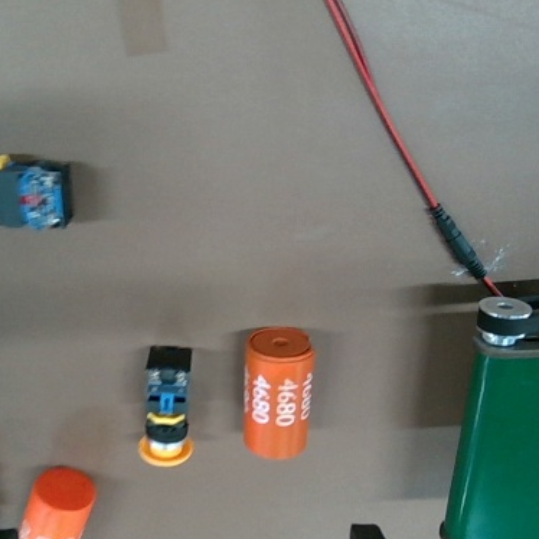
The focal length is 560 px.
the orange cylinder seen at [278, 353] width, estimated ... 43 millimetres
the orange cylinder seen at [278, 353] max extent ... 89 millimetres
